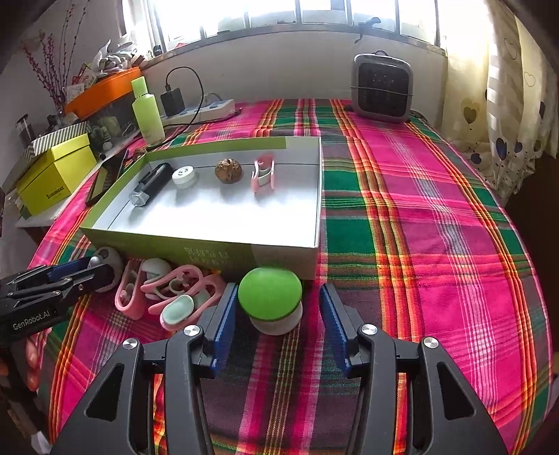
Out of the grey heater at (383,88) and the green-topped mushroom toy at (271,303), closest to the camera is the green-topped mushroom toy.
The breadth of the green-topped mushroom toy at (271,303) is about 32 millimeters.
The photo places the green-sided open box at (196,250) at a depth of 133 millimeters.
